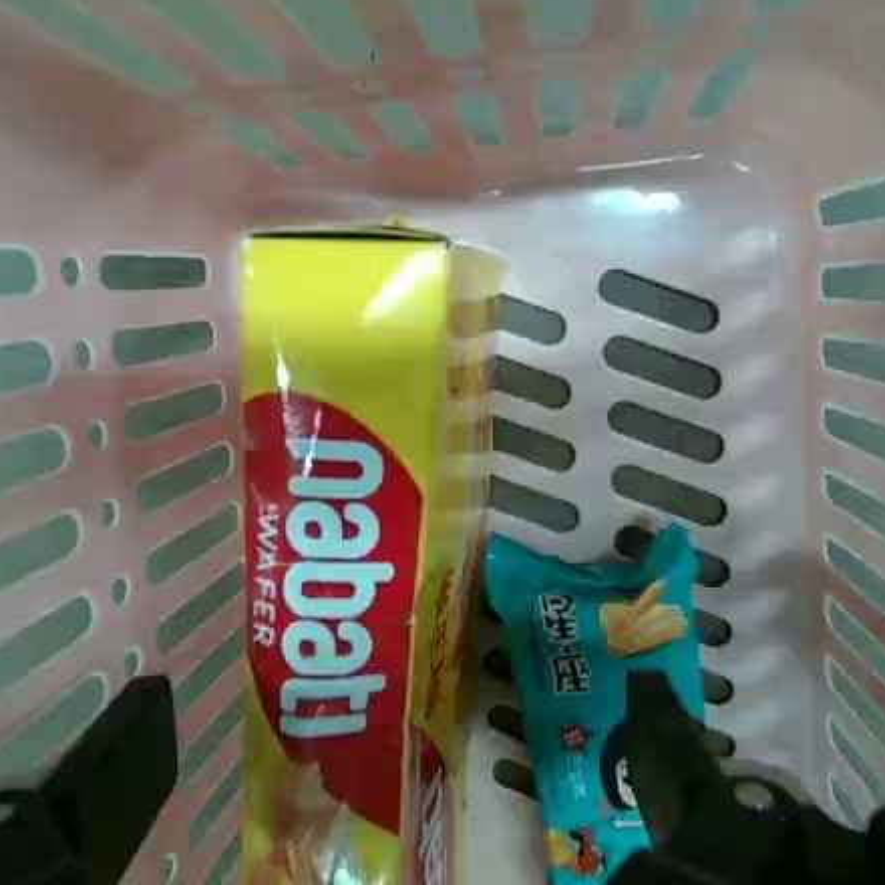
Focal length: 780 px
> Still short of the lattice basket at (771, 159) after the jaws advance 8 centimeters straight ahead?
no
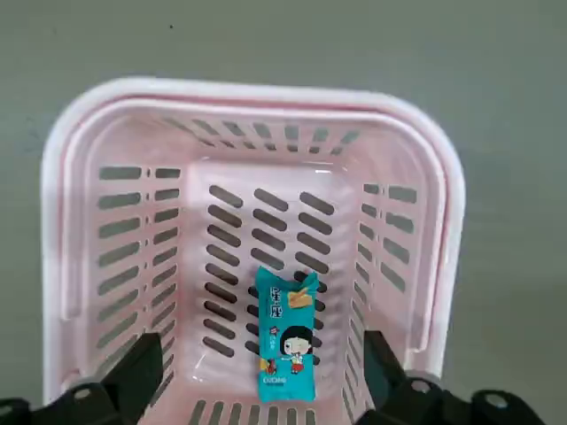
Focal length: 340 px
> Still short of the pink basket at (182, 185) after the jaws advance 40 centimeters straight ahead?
no
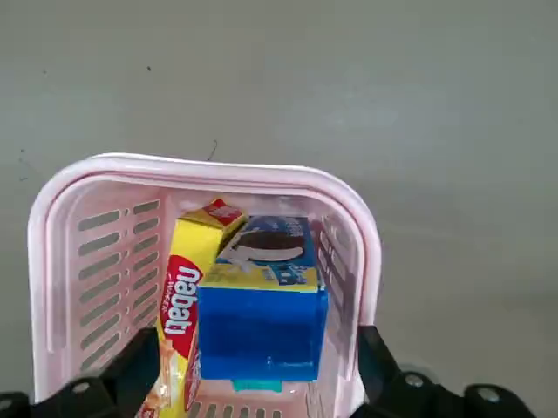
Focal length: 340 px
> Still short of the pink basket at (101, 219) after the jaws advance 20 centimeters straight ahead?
no
